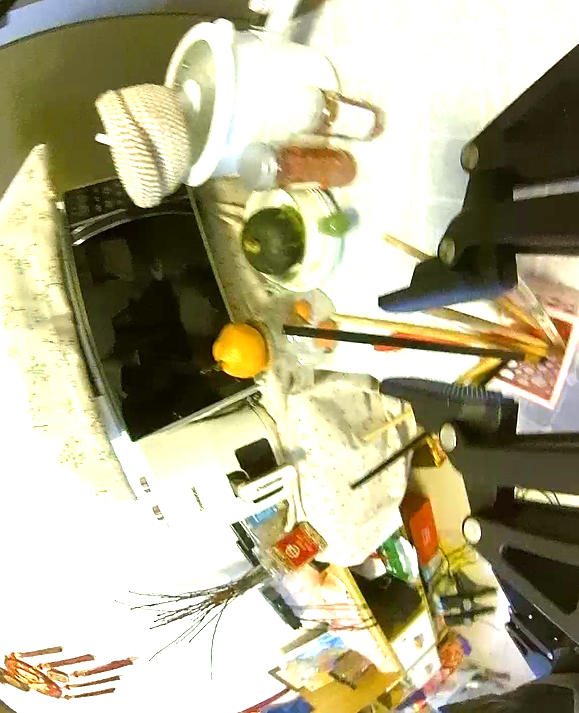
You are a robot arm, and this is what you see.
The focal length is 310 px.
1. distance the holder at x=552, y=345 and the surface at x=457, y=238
about 21.0cm
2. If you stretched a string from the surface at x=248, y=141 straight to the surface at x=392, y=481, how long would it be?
about 71.2cm
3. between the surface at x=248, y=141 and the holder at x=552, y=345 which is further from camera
the surface at x=248, y=141
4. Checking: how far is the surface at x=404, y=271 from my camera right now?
about 36.1cm
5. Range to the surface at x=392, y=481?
about 66.5cm
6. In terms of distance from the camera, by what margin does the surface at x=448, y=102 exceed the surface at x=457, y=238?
about 14.7cm
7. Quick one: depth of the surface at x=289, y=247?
about 40.6cm
